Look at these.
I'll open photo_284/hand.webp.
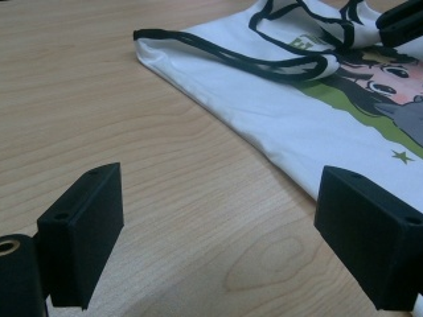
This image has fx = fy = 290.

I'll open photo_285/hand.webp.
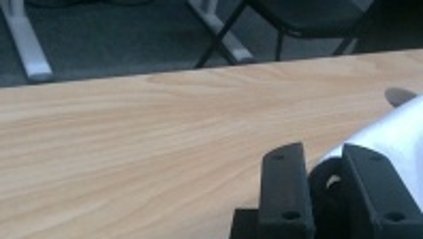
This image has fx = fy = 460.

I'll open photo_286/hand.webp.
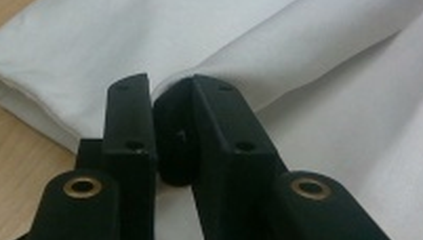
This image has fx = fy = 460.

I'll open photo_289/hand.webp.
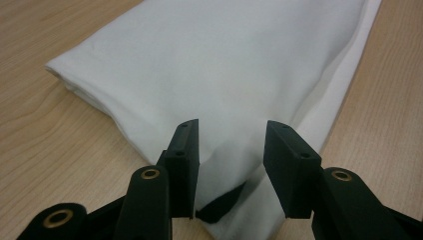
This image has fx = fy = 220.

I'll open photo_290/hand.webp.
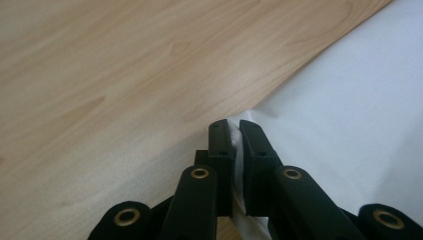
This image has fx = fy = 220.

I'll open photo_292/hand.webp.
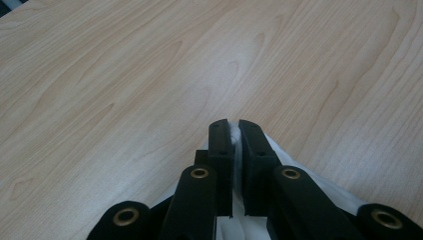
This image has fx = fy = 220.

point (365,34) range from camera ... 0.240 m
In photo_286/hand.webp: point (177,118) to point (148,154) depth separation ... 0.034 m
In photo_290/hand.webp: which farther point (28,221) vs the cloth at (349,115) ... the cloth at (349,115)
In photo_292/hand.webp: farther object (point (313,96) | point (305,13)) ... point (305,13)
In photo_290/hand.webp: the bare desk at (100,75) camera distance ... 0.170 m
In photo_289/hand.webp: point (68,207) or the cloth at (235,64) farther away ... the cloth at (235,64)
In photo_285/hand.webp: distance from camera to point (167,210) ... 0.269 m
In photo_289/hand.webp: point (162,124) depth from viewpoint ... 0.127 m
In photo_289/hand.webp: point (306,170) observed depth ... 0.069 m
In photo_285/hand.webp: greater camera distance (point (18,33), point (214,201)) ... point (18,33)
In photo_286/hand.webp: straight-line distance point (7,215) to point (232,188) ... 0.118 m
